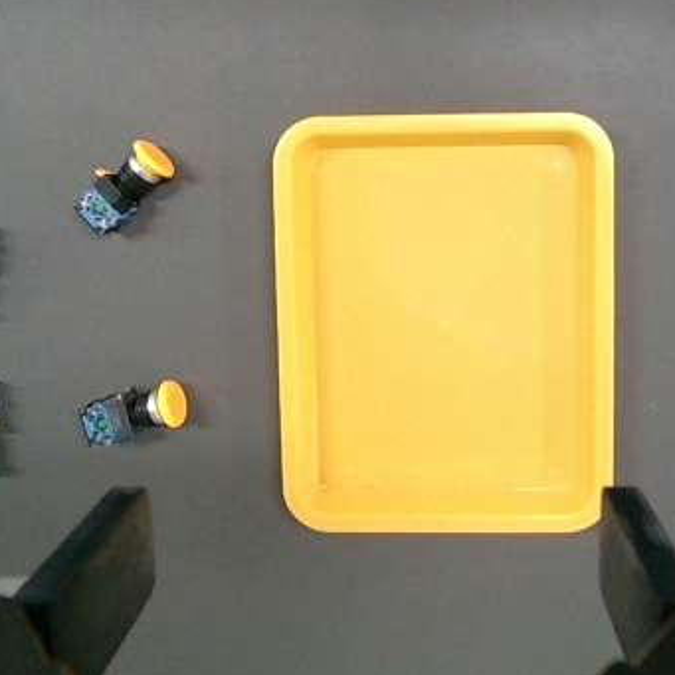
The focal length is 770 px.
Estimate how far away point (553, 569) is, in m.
0.64
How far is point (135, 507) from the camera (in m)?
0.14
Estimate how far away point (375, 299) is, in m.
0.63
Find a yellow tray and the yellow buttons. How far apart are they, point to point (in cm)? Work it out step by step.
Yellow tray: at (448, 321), depth: about 62.8 cm
Yellow buttons: at (127, 189), depth: about 60.7 cm
Difference across the image: about 27.7 cm
Depth difference = 62.8 - 60.7 = 2.1 cm
Distance = sqrt(difference across the image^2 + depth difference^2) = sqrt(27.7^2 + 2.1^2) = 27.8 cm
